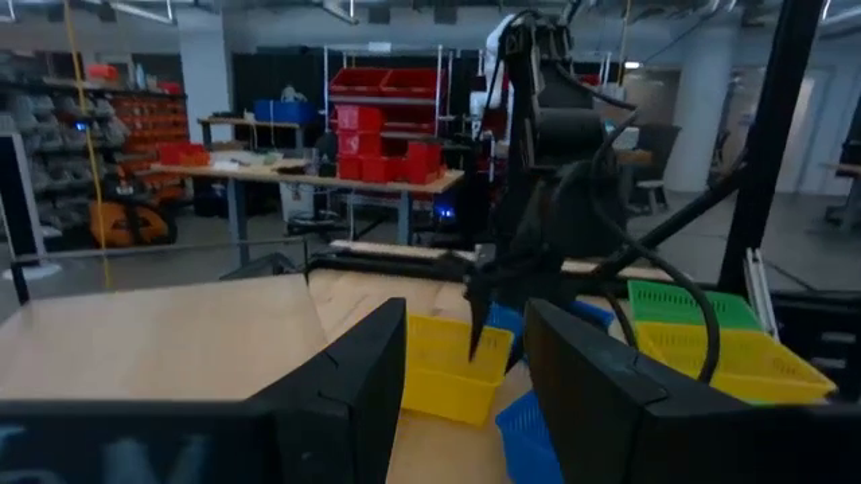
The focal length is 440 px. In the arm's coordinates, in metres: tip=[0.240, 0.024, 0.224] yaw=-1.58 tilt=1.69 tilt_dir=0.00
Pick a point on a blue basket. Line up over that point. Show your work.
Blue basket: pixel (530, 456)
Spot straight below the gripper: below the image
Offset right in the image ≈ 0.074 m
Offset up in the image ≈ 0.184 m
Image right, in the arm's axes = (cos(yaw), sin(yaw)) = (cos(-1.58), sin(-1.58)) = (-0.009, -1.000)
Image up, in the arm's axes = (-sin(yaw), cos(yaw)) = (1.000, -0.009)
Move = offset right · image right + offset up · image up = 0.074 · (-0.009, -1.000) + 0.184 · (1.000, -0.009) = (0.183, -0.076) m
Goal = tip + move = (0.240, 0.024) + (0.183, -0.076) = (0.423, -0.052) m
Distance to move = √(0.183² + (-0.076)²) = 0.198 m
Lined up before the move (within 0.02 m)? 0.198 ≥ 0.02, so no
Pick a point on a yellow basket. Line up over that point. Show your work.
Yellow basket: pixel (450, 383)
Spot straight below the gripper: below the image
Offset right in the image ≈ 0.015 m
Offset up in the image ≈ 0.280 m
Image right, in the arm's axes = (cos(yaw), sin(yaw)) = (cos(-1.58), sin(-1.58)) = (-0.009, -1.000)
Image up, in the arm's axes = (-sin(yaw), cos(yaw)) = (1.000, -0.009)
Move = offset right · image right + offset up · image up = 0.015 · (-0.009, -1.000) + 0.280 · (1.000, -0.009) = (0.280, -0.018) m
Goal = tip + move = (0.240, 0.024) + (0.280, -0.018) = (0.520, 0.006) m
Distance to move = √(0.280² + (-0.018)²) = 0.281 m
Lined up before the move (within 0.02 m)? 0.281 ≥ 0.02, so no
